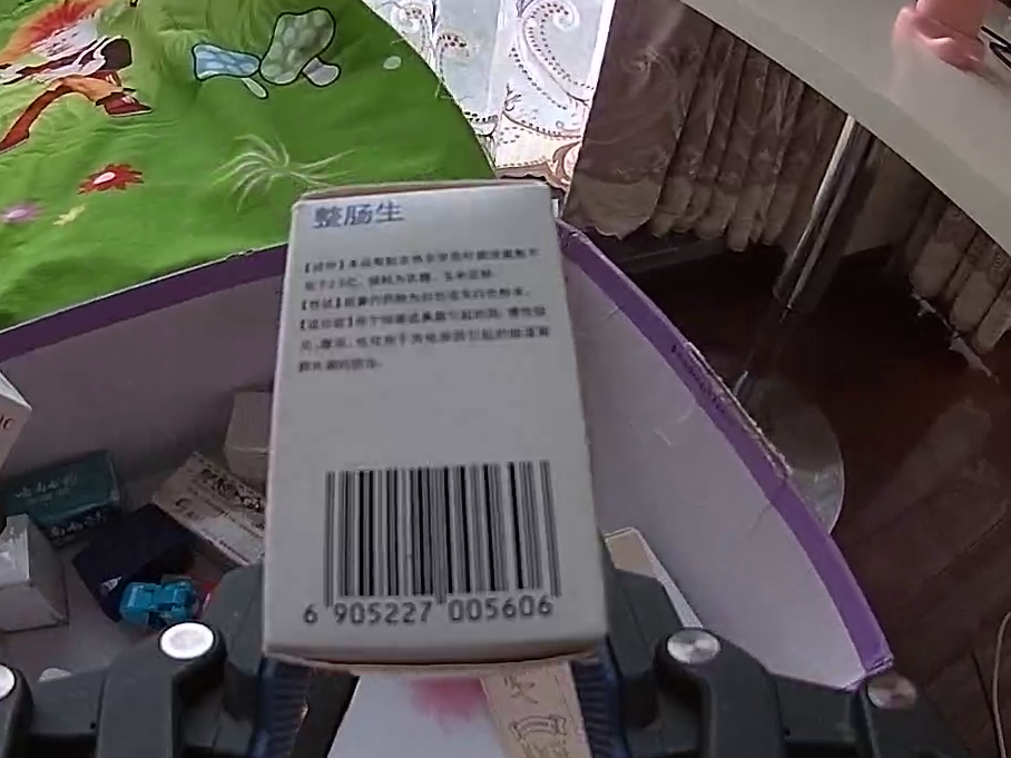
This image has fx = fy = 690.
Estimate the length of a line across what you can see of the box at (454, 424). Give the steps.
Actual size ≈ 3.8 cm
Endpoints: (273, 435), (582, 417)
Size in pixels = √((582 − 273)² + (435 − 417)²) = 310 px
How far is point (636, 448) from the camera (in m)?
0.274
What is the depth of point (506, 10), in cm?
86.9
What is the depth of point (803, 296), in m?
0.708
